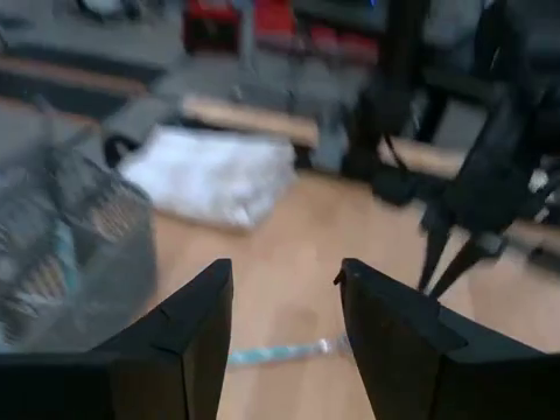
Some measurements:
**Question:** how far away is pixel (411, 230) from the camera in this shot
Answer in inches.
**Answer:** About 23.3 inches.

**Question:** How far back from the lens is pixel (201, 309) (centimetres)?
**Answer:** Roughly 7.3 centimetres.

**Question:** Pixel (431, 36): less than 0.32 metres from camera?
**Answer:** No.

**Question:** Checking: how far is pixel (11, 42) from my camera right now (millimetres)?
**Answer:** Close to 2882 millimetres.

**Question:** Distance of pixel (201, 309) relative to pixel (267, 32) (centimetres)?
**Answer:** Estimated: 252.2 centimetres.

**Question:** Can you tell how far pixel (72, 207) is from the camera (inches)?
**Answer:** Around 14.5 inches.

